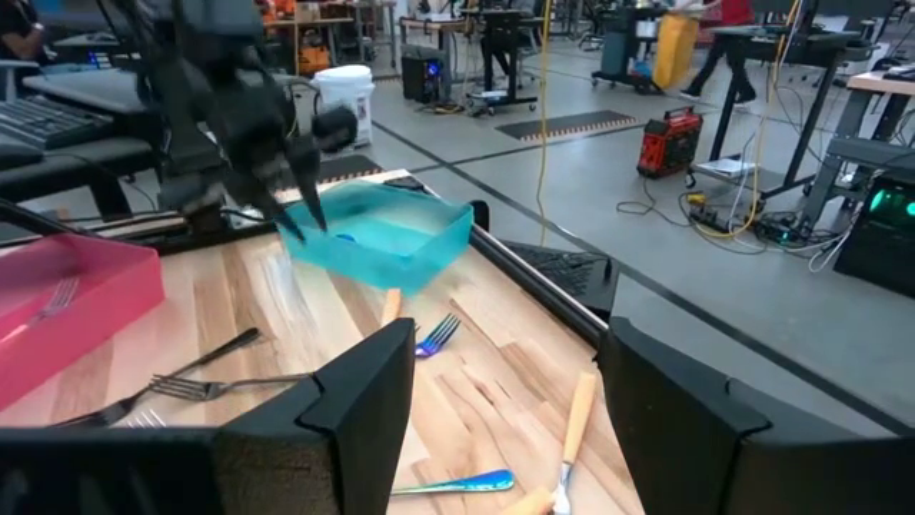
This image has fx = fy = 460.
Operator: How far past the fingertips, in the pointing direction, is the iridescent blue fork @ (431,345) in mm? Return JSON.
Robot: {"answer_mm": 377}
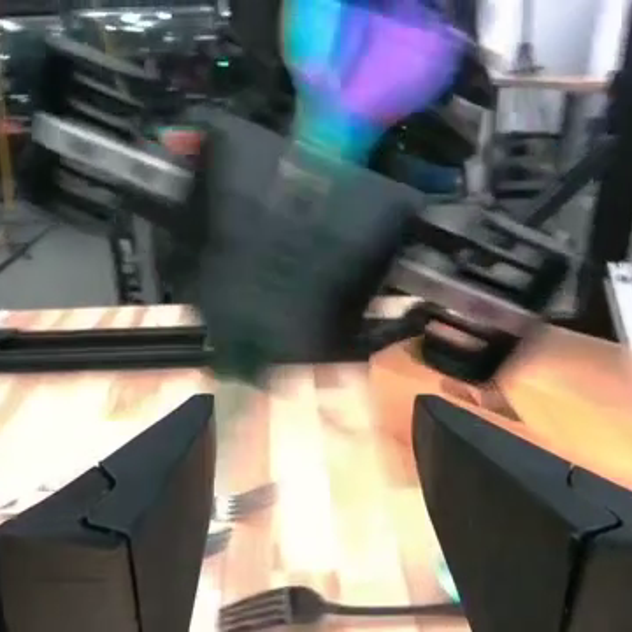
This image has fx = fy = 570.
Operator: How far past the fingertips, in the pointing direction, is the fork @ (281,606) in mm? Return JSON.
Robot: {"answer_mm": 177}
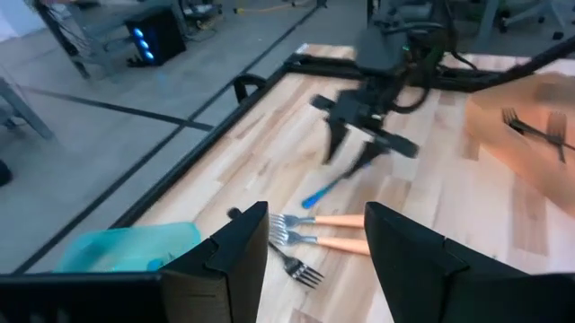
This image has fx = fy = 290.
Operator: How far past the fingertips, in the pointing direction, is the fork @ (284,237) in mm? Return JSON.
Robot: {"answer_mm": 279}
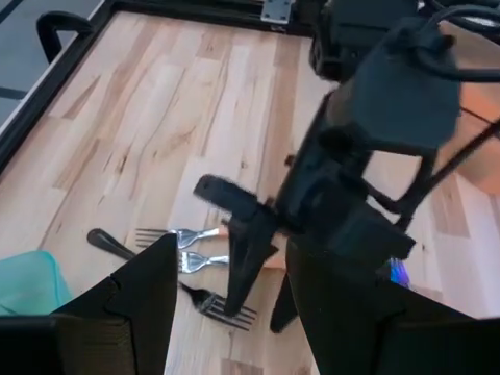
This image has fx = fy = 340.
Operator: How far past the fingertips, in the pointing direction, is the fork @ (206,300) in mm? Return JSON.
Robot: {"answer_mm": 193}
